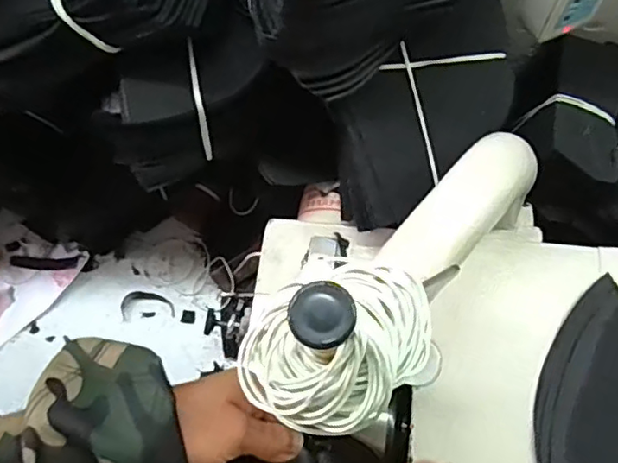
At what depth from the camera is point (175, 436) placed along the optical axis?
0.32m

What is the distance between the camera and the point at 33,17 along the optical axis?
1.147 ft

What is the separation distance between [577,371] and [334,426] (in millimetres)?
233

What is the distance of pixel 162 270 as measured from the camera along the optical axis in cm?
60.6

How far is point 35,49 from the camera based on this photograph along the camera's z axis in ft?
1.17

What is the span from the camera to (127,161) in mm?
440

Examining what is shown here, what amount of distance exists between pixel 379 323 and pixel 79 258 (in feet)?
1.48

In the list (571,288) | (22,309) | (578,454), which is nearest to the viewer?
(578,454)

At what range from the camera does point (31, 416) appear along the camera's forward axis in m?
0.30

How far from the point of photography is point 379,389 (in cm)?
22.8

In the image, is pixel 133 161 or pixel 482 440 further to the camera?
pixel 133 161

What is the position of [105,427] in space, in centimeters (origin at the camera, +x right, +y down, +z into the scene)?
(-10.1, 9.8, 30.8)

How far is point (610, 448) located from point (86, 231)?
455mm

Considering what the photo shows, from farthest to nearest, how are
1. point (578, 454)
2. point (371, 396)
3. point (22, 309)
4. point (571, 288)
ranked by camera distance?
point (22, 309) → point (571, 288) → point (578, 454) → point (371, 396)

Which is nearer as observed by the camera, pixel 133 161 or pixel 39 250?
pixel 133 161

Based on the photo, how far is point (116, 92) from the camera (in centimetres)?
38.9

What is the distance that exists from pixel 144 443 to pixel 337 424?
0.404 ft

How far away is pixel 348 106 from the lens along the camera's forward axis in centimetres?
39.1

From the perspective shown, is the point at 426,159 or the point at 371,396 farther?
the point at 426,159

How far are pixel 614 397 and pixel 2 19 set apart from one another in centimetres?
45.3

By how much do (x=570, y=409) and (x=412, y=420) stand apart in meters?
0.10

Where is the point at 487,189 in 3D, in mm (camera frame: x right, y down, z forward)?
(104, -24, 336)

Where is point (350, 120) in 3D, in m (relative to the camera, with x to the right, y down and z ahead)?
(0.029, -0.075, 0.394)
